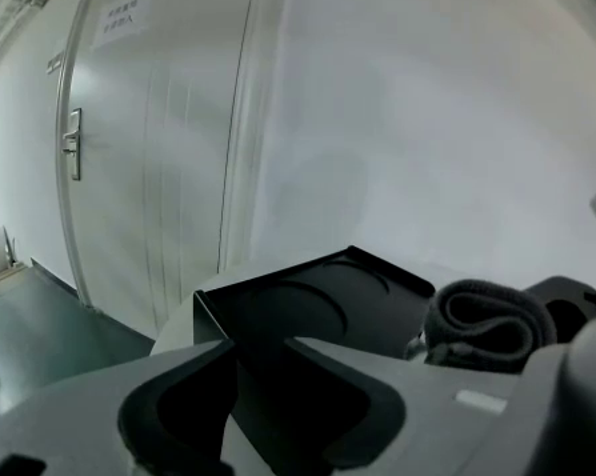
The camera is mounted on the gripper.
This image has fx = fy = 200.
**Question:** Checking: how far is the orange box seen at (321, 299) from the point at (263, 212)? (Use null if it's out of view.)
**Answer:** null

